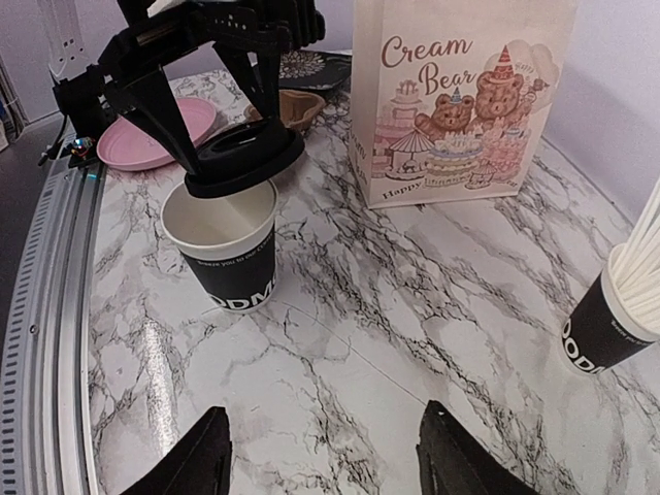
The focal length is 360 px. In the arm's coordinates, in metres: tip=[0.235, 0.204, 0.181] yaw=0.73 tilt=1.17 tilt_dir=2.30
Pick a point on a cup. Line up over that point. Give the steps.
Cup: at (198, 227)
Going straight down, the gripper lands at: (320, 472)
Gap right in the picture ≈ -0.092 m
Gap up in the picture ≈ 0.158 m
Picture right, in the arm's axes = (cos(yaw), sin(yaw)) = (cos(0.73), sin(0.73)) = (0.745, 0.667)
Picture up, in the arm's axes = (-sin(yaw), cos(yaw)) = (-0.667, 0.745)
Move = gap right × picture right + gap up × picture up = -0.092 × (0.745, 0.667) + 0.158 × (-0.667, 0.745) = (-0.174, 0.056) m
Target = tip + move = (0.235, 0.204) + (-0.174, 0.056) = (0.061, 0.260) m
Distance to move = √((-0.174)² + 0.056²) = 0.183 m
Already lined up (within 0.02 m)? 0.183 ≥ 0.02, so no
